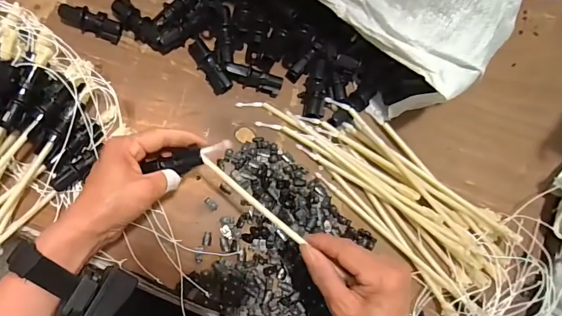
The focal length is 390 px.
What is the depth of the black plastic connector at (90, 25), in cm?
43.0
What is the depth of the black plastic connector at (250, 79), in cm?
44.0
